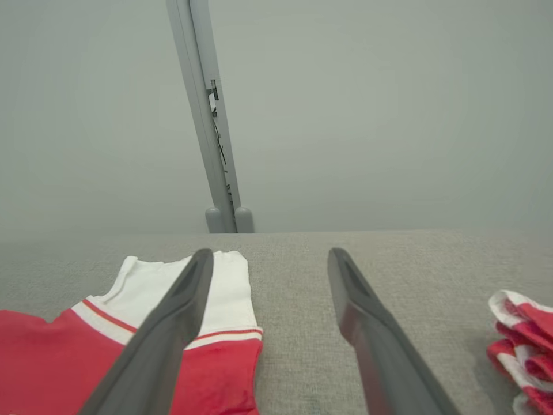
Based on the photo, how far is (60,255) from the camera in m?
0.316

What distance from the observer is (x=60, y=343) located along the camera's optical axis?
0.187 metres

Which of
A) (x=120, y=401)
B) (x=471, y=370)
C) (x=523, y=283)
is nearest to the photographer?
(x=120, y=401)

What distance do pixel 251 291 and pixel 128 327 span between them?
0.098 metres

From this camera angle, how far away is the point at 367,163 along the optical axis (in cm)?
57.7

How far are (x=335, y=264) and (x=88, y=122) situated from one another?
68.0cm

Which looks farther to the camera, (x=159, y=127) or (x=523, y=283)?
(x=159, y=127)

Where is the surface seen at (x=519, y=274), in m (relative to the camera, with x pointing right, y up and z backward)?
(0.206, -0.056, -0.240)

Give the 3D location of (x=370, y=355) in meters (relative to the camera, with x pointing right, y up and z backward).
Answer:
(0.023, -0.037, -0.069)

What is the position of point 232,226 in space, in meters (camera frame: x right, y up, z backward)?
(-0.110, -0.047, -0.687)

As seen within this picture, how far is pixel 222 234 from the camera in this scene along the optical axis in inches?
13.21

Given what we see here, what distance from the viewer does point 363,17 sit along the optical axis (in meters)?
0.467

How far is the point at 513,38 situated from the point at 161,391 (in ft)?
2.085

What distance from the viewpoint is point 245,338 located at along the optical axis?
0.180 meters

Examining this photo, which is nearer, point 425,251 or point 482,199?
point 425,251

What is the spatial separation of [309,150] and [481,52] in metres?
0.313

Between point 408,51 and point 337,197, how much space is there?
0.280 metres

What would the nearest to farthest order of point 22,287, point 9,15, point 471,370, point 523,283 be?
point 471,370
point 523,283
point 22,287
point 9,15

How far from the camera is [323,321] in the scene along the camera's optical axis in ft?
0.666

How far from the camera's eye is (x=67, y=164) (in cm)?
64.6

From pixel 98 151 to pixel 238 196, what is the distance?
1.078 feet

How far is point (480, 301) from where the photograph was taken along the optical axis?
0.701 ft
